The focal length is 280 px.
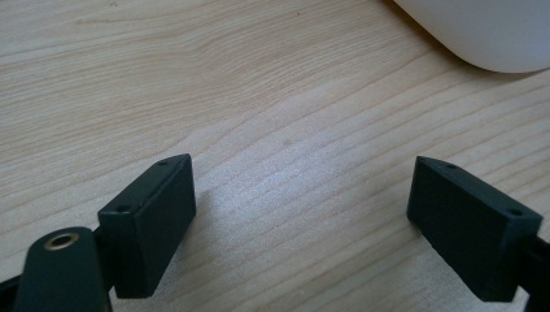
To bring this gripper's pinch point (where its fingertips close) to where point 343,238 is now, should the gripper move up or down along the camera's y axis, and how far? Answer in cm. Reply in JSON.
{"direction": "down", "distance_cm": 2.2}

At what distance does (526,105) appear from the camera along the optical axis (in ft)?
0.411

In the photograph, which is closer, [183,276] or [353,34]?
[183,276]

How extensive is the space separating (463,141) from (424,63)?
4.5cm

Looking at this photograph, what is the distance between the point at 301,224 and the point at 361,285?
2.7 cm

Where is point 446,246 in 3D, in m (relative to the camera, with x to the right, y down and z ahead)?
(0.044, 0.023, 0.070)

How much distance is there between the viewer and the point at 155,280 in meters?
0.067

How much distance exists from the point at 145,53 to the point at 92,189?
0.071 metres

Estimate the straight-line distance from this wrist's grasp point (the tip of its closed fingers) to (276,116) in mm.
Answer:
27

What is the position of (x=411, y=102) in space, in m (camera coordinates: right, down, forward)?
(0.062, -0.024, 0.126)

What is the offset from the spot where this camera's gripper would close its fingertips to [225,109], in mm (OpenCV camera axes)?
(-32, -27, 10)

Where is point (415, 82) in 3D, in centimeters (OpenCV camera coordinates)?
(6.7, -3.4, 13.1)

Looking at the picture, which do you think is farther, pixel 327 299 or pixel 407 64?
pixel 407 64

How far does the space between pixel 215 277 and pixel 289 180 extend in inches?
1.67

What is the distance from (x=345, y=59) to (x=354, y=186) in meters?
0.067

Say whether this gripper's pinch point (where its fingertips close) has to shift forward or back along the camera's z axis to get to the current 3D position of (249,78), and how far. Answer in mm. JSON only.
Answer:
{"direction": "forward", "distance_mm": 19}

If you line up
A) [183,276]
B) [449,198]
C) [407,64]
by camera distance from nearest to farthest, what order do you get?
1. [449,198]
2. [183,276]
3. [407,64]

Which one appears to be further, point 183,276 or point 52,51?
point 52,51

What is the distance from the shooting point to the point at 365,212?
0.101 m

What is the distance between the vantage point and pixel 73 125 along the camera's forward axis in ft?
0.387

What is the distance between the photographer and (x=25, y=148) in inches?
4.42

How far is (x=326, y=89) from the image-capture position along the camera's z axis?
12.8cm

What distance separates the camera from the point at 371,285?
0.090 metres

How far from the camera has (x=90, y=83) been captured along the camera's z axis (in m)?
0.129

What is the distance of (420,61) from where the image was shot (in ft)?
0.452

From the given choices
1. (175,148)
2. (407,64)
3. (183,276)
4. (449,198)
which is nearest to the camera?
(449,198)
